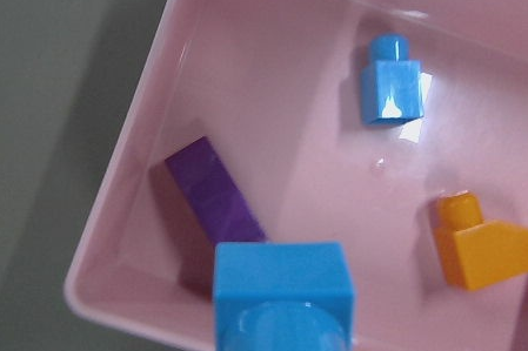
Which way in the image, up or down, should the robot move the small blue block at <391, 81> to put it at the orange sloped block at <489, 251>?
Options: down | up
down

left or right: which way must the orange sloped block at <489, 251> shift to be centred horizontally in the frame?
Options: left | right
left

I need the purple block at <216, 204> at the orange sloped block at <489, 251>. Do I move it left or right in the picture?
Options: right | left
right

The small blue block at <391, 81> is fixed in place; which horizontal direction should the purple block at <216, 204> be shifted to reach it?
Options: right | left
right

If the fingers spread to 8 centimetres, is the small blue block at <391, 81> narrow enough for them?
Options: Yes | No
Yes

